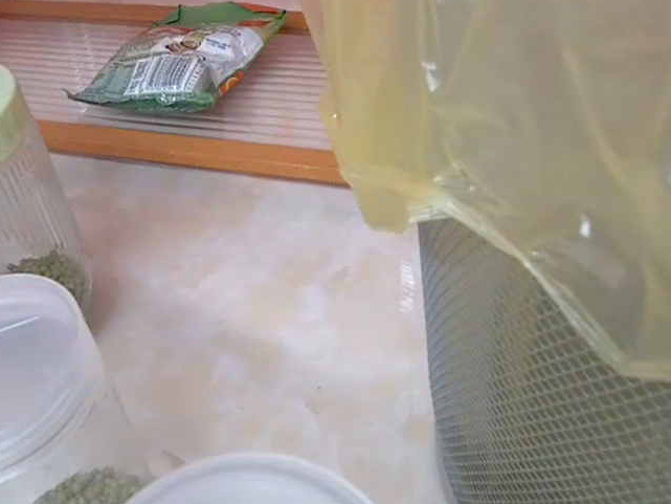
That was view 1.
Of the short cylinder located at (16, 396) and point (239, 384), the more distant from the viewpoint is point (239, 384).
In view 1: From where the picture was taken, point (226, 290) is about 39.0cm away.
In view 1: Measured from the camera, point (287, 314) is 37.6cm away.
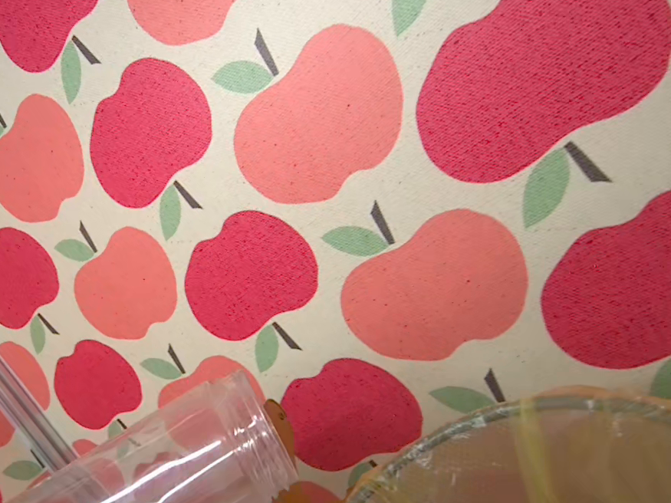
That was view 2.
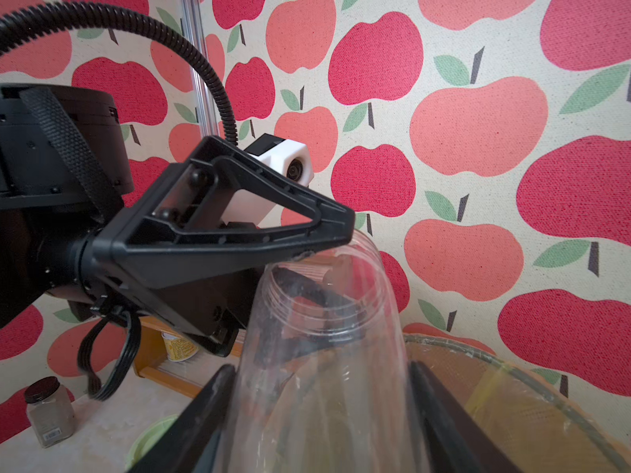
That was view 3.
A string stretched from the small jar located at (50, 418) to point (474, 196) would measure 82.6cm.
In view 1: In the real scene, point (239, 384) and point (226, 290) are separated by 6.3cm, point to point.
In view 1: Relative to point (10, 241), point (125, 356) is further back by 6.1cm.
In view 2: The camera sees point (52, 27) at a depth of 57.9cm.
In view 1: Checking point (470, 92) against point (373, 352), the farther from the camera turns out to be point (373, 352).
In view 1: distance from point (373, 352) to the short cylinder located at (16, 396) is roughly 20.0cm
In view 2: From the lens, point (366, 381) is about 63.3cm away.
